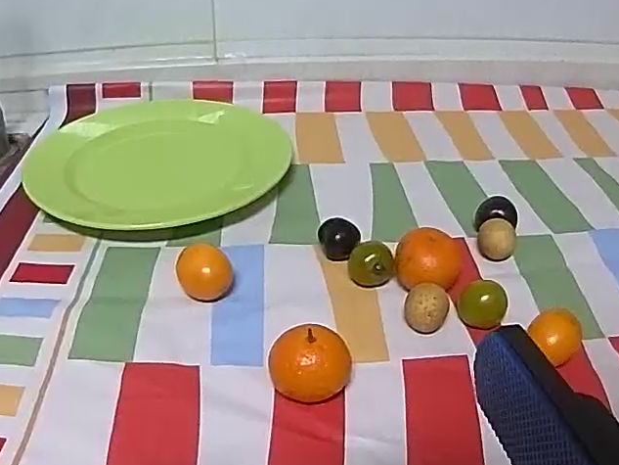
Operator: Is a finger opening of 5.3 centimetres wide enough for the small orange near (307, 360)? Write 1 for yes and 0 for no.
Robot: 1
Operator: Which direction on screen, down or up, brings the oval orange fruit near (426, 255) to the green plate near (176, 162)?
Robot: up
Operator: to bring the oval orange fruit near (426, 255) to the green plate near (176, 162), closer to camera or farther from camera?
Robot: farther
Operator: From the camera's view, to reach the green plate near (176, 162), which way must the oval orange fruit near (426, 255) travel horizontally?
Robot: left
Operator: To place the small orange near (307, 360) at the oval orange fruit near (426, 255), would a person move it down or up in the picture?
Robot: up
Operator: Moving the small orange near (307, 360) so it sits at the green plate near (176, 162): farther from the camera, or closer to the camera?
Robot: farther
